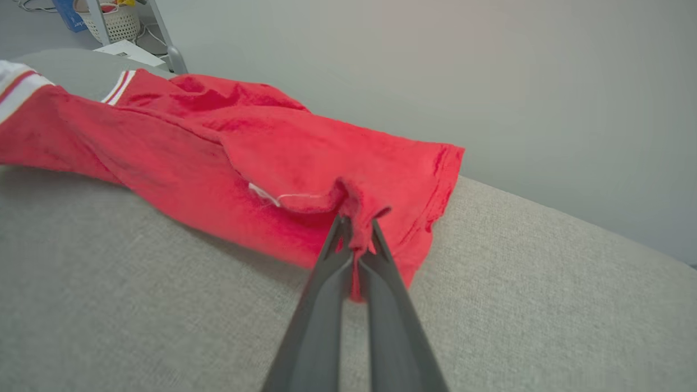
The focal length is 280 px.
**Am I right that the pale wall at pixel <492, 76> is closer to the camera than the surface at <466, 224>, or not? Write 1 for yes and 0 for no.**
0

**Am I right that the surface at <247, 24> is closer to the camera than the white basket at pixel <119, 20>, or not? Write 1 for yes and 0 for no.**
1

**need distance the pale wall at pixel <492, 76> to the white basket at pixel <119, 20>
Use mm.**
1573

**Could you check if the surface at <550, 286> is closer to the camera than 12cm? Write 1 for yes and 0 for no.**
0

